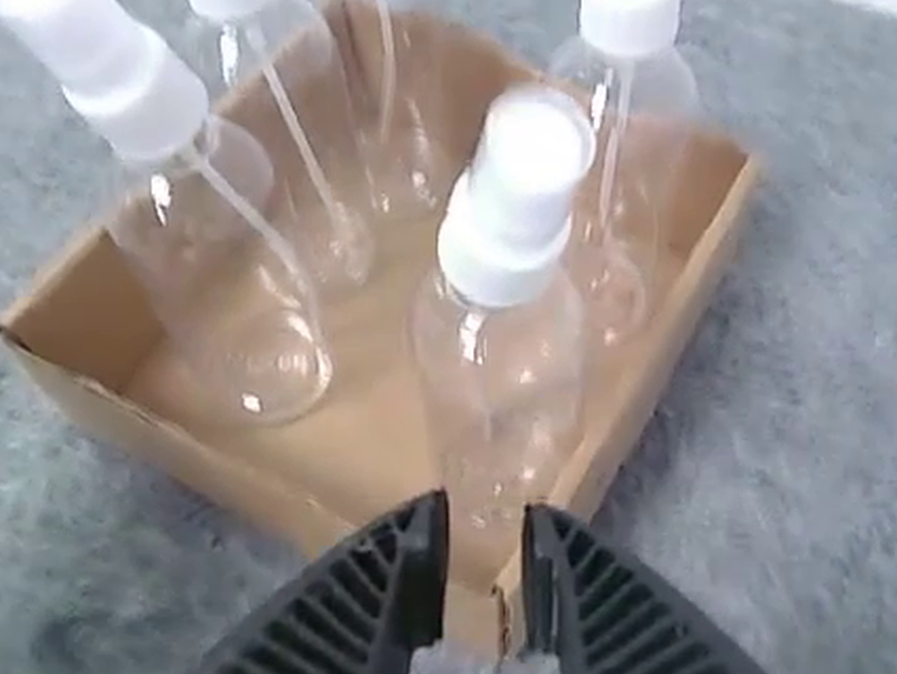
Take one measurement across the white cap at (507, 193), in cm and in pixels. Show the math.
Real size ≈ 2.1 cm
Edge pixels: (460, 178), (569, 214)
Apparent size = √((569 − 460)² + (214 − 178)²) = 115 px
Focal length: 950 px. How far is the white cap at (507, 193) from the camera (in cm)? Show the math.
Depth = focal length × real size ÷ apparent size = 950 × 2.1 ÷ 115 = 17.3 cm
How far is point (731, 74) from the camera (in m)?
0.392
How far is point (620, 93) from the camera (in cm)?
23.8
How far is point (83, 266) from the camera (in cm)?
26.8
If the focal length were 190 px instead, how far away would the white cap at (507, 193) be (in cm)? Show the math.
Depth = focal length × real size ÷ apparent size = 190 × 2.1 ÷ 115 = 3.5 cm
